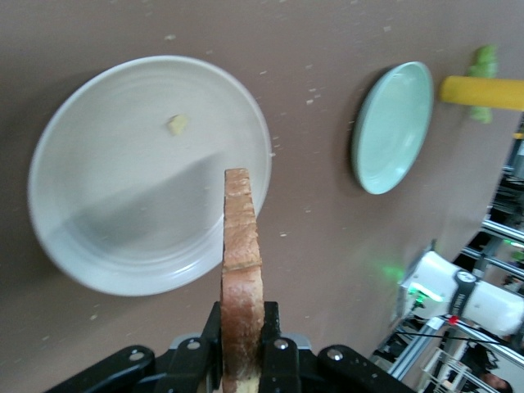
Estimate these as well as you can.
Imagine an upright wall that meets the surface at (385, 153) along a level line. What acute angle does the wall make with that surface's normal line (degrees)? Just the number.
6
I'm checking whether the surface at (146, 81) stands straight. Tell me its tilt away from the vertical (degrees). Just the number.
61
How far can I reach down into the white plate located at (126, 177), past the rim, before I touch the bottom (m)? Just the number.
0.015
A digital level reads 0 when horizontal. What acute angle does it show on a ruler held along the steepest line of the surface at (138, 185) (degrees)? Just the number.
3
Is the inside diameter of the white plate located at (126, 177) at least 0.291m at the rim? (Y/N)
N.
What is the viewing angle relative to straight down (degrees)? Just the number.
48
